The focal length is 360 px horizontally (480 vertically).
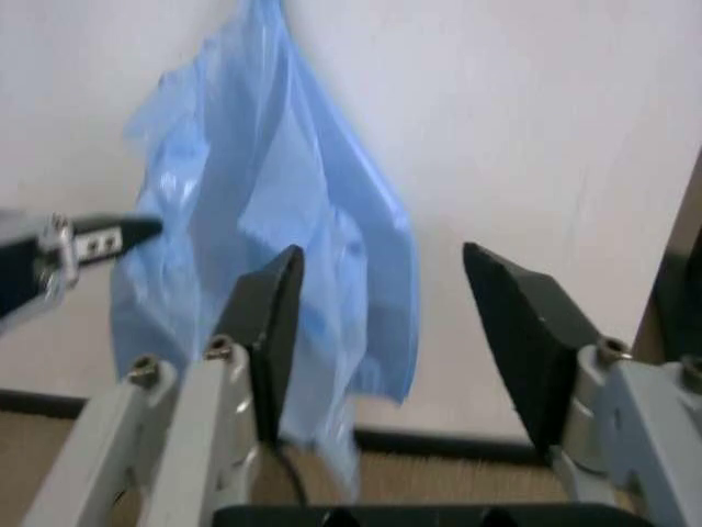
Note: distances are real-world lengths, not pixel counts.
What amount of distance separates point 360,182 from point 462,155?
13.5cm

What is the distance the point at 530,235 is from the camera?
484 millimetres

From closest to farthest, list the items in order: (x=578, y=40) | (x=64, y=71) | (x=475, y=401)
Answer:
(x=578, y=40) → (x=64, y=71) → (x=475, y=401)

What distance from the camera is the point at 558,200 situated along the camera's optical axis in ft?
1.511

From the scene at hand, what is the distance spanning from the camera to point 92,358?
71.5 centimetres

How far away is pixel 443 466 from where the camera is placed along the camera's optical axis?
2.179 feet

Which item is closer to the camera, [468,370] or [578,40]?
[578,40]

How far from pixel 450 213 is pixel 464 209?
19mm

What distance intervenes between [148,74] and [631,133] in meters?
0.611

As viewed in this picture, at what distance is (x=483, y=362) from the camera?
0.579 metres

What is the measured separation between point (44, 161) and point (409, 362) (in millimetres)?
609

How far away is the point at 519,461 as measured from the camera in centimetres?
64.7

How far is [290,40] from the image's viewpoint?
406 mm

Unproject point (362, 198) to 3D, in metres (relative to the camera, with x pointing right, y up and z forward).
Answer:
(0.017, 0.065, 0.447)

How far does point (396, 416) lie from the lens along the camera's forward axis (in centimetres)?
65.1

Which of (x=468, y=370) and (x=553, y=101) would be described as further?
(x=468, y=370)

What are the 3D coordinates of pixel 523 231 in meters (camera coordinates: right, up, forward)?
(0.238, 0.037, 0.483)

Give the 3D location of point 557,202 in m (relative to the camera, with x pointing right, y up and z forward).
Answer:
(0.272, 0.063, 0.462)

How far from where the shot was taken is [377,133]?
0.457 m

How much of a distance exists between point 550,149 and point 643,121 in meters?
0.101

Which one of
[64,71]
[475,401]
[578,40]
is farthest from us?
[475,401]

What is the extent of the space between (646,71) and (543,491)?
508mm

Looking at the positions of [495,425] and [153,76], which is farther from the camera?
[495,425]
